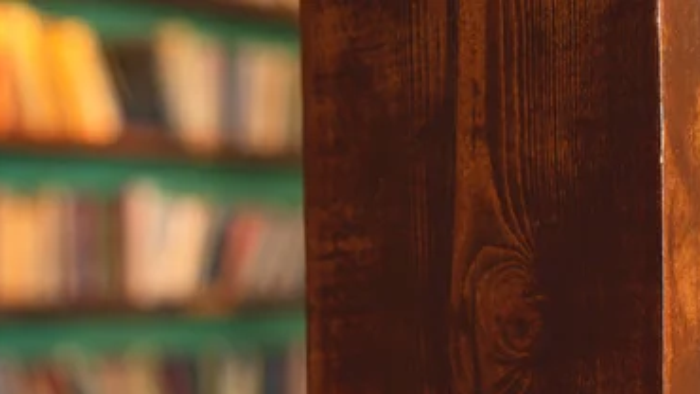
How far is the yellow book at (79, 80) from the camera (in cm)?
318.9
